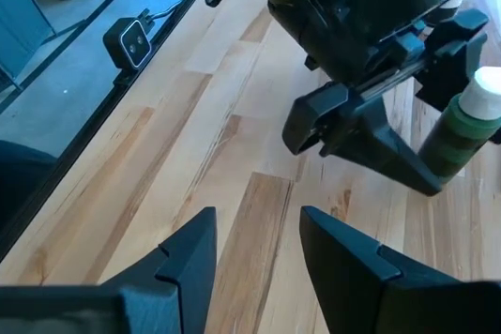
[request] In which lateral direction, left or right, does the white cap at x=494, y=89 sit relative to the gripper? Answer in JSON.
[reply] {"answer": "right"}
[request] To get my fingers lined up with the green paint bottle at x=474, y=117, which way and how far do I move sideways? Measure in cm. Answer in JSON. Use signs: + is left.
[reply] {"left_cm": -14}
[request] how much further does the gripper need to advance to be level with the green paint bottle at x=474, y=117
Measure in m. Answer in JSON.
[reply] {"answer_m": 0.10}
